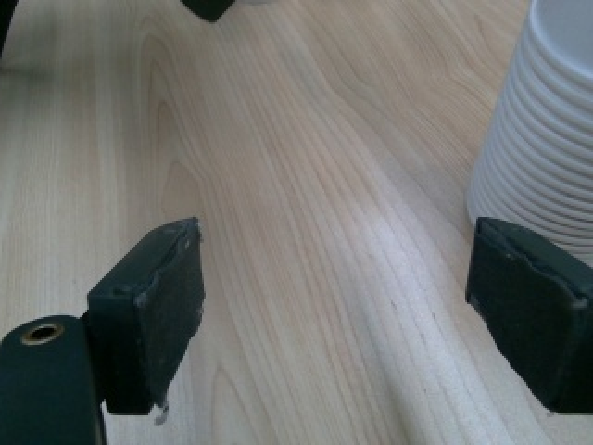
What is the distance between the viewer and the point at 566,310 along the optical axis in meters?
0.07

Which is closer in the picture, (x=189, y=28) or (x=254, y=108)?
(x=254, y=108)

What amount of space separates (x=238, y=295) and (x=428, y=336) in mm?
87

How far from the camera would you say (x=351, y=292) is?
182 millimetres

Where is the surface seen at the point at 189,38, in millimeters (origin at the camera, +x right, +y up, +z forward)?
(-83, 143, 313)

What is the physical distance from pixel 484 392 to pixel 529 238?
0.10 meters

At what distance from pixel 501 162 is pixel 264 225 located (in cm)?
11.3

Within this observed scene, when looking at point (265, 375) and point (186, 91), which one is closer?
point (265, 375)

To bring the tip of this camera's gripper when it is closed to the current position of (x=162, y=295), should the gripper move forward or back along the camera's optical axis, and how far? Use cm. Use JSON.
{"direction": "back", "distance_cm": 3.8}

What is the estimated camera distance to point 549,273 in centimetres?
7.1

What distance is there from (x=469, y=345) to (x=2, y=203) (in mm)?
268

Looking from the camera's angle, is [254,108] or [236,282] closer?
[236,282]

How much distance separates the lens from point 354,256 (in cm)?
19.1

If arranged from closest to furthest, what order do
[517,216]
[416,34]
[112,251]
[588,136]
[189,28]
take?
[588,136], [517,216], [112,251], [416,34], [189,28]

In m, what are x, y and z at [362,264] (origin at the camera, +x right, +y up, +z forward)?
(0.031, -0.020, 0.189)

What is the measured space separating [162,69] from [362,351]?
244 mm

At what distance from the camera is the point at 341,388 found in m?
0.16

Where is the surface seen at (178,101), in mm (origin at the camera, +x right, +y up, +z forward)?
(-79, 82, 274)

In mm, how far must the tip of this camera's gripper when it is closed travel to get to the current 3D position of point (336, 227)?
90

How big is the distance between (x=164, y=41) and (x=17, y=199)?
0.16 metres

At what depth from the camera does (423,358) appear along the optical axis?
0.532 ft

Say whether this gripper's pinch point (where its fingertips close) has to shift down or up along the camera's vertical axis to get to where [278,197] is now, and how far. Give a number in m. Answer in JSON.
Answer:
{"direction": "up", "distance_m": 0.020}

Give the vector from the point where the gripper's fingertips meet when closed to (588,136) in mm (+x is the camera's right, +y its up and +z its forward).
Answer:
(75, 32, 3)

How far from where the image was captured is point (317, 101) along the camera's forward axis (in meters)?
0.25

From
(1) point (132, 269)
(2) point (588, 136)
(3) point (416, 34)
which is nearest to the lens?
(1) point (132, 269)

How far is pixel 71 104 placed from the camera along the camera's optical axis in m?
0.29

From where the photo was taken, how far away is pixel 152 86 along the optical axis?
11.26 inches
